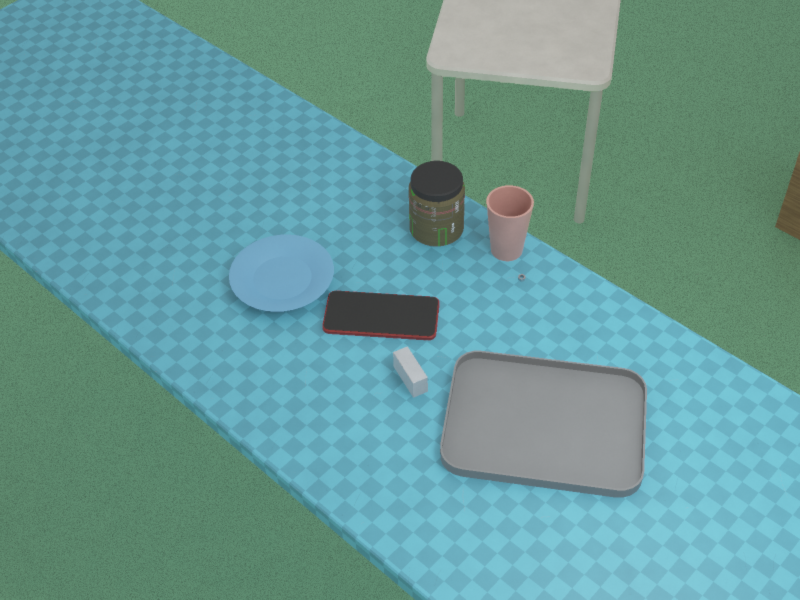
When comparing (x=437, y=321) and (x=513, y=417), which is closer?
(x=513, y=417)

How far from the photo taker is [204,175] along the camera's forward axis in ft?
5.638

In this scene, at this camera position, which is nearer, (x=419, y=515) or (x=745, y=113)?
(x=419, y=515)

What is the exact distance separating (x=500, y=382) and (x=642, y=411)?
0.184 meters

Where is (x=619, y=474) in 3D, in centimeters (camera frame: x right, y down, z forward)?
(26.7, 21.2, 133.9)

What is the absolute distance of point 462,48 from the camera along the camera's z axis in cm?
264.9

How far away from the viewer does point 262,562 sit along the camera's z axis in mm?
2268

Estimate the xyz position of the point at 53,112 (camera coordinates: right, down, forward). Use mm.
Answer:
(-575, -311, 1830)

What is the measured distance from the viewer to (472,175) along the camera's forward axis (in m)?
3.030

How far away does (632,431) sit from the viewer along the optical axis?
1380 millimetres

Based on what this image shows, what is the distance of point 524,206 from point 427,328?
0.228 metres

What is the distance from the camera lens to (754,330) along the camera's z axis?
104.08 inches

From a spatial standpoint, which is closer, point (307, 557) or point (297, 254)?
point (297, 254)

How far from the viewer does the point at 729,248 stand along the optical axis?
9.267 feet

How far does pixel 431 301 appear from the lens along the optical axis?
1524mm

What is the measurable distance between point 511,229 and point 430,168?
0.482 feet

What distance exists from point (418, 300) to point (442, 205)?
0.137 m
